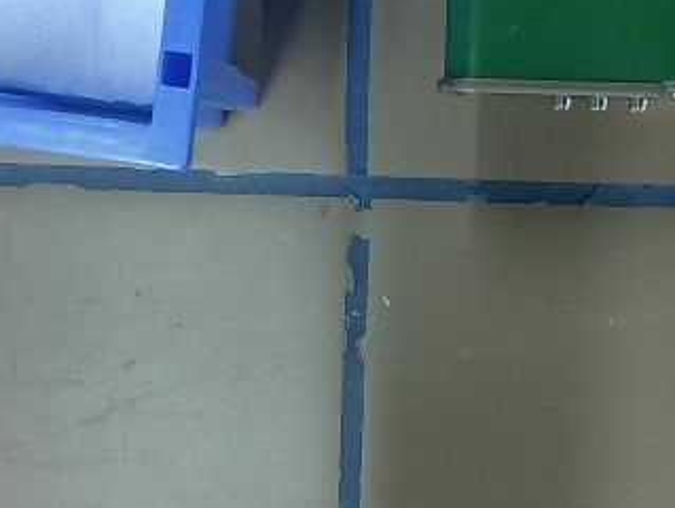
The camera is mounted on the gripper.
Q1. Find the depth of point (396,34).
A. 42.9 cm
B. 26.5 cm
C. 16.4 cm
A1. A.

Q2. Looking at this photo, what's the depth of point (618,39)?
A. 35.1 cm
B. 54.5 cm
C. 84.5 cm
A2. A.

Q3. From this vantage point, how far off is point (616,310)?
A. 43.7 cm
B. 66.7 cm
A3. A.

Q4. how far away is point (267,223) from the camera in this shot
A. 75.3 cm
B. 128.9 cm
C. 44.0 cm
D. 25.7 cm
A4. C.

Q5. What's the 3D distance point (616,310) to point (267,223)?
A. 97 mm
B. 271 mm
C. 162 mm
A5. C.

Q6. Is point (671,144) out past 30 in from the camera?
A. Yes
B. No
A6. B.

